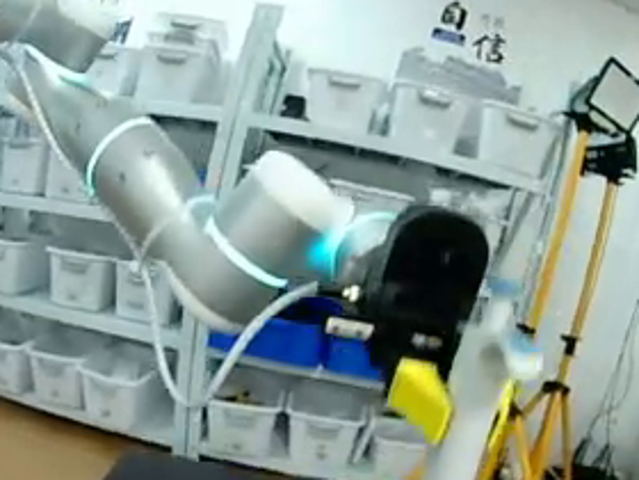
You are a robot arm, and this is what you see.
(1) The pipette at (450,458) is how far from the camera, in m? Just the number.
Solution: 0.204
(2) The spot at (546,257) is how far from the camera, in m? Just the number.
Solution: 1.578
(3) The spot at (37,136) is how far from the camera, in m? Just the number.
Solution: 2.210
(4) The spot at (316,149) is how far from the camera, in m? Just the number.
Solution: 2.094
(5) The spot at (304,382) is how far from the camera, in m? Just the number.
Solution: 1.965
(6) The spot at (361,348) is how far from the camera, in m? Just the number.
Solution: 1.627
